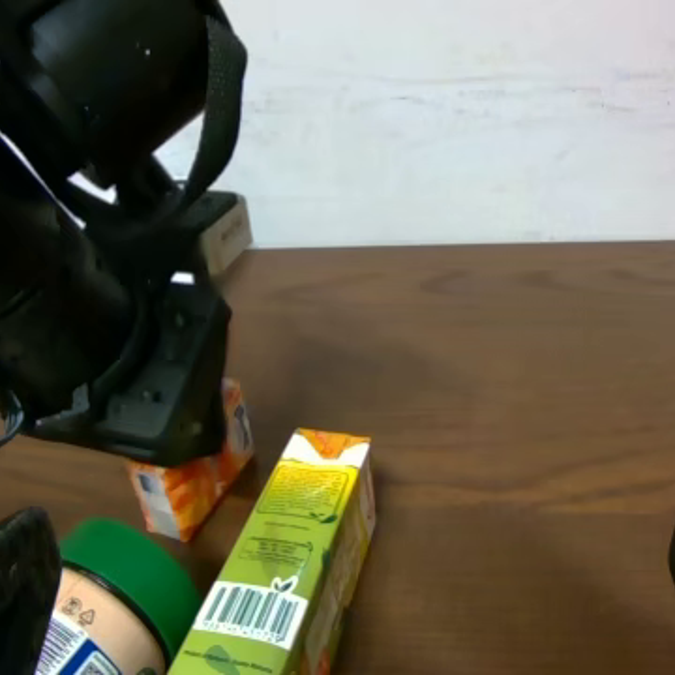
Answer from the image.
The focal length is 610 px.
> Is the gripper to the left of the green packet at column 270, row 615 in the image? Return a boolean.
false
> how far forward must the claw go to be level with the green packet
0.074 m
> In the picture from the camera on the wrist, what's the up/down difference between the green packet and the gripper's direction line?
down 0.099 m
